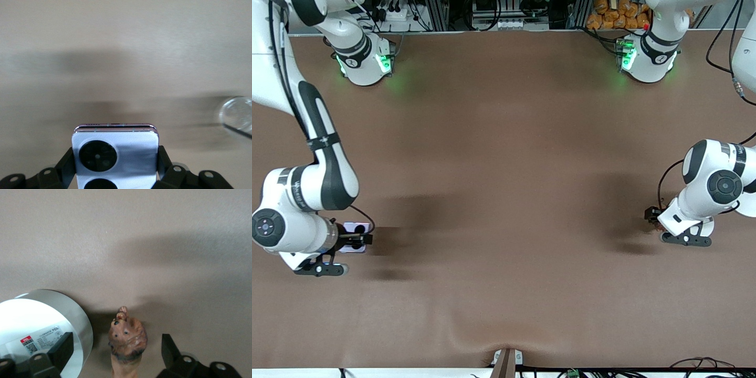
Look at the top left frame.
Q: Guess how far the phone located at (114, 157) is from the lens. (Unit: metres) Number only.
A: 0.125
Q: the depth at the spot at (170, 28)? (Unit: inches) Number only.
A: 8.1
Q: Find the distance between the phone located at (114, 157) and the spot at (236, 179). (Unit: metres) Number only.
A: 0.260
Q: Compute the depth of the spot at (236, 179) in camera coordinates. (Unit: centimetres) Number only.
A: 26.3
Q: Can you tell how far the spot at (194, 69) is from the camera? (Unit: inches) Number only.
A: 8.6
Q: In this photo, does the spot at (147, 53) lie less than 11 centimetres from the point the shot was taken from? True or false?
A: false
